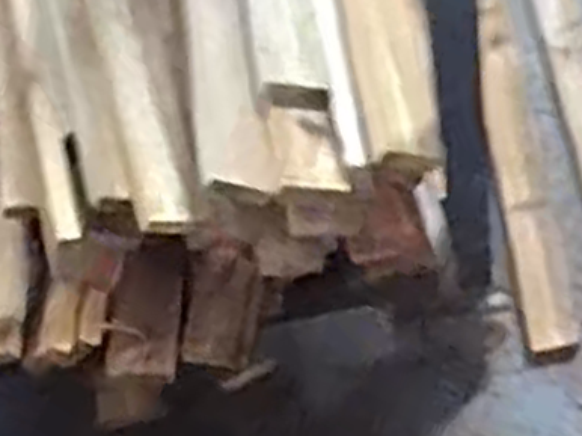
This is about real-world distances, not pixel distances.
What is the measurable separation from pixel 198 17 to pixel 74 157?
0.144 meters

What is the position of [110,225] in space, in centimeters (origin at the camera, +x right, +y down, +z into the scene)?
(-13.5, 0.6, 91.1)

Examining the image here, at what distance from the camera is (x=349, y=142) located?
2.849ft

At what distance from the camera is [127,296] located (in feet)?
3.132

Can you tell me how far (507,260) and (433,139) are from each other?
1.339 ft

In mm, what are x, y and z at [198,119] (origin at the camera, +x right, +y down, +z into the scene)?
(-67, -70, 873)

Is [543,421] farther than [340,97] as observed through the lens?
Yes

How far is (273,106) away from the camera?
2.899 feet

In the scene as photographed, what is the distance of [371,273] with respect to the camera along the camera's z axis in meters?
0.975

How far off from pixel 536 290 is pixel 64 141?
1.737ft

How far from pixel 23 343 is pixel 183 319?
129mm

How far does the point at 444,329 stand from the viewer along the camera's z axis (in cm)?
118.2

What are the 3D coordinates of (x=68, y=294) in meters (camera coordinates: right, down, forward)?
(-0.173, 0.060, 0.942)

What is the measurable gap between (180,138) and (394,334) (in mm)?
358

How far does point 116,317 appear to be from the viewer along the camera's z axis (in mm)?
956

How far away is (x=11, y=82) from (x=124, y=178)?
152mm

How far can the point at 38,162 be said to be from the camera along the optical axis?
0.942m

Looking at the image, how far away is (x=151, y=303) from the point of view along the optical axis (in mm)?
963

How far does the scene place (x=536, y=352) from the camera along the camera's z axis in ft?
3.885
